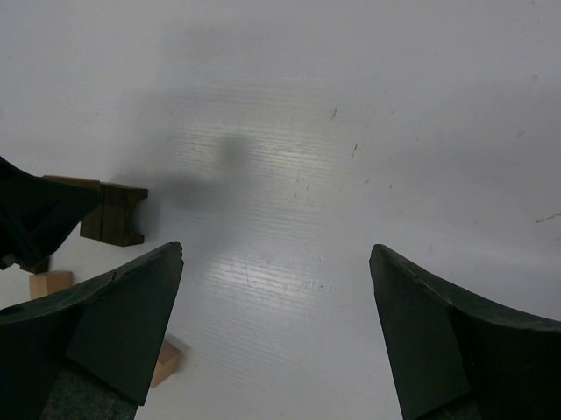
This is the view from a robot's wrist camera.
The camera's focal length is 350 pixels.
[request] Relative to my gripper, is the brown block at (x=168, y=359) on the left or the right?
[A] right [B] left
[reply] B
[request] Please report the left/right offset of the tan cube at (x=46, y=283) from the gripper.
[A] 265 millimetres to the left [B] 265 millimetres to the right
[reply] A
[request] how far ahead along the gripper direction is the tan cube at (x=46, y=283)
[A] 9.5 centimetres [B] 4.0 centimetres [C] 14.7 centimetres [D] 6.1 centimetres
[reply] A
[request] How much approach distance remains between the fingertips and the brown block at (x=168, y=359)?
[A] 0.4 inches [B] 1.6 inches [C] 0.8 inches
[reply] C
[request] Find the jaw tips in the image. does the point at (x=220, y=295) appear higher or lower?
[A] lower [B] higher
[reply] A
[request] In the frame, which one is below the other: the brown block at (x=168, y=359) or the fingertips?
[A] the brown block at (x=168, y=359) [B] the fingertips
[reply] A
